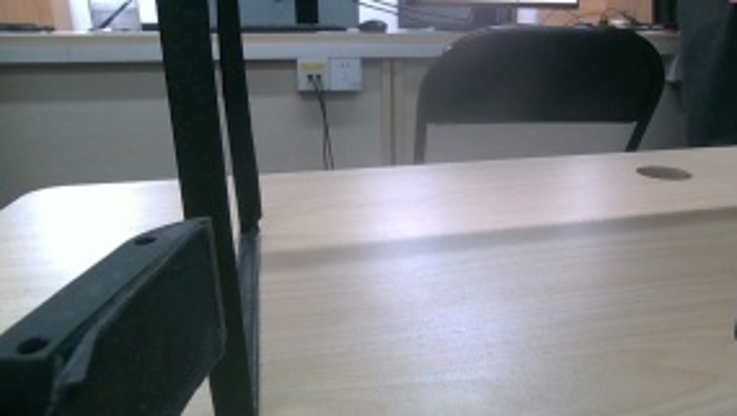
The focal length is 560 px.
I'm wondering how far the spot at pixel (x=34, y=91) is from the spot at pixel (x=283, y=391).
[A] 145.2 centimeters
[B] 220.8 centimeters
[A] 145.2 centimeters
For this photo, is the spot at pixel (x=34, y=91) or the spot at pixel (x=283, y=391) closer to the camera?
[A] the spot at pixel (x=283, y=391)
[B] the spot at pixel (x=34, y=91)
[A] the spot at pixel (x=283, y=391)
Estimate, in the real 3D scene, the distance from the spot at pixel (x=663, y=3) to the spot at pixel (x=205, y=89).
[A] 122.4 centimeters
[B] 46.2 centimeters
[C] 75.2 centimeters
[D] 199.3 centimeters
[D] 199.3 centimeters
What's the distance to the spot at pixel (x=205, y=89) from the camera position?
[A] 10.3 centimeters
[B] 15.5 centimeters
[B] 15.5 centimeters
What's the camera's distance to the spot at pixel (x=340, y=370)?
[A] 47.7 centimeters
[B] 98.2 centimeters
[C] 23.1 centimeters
[C] 23.1 centimeters
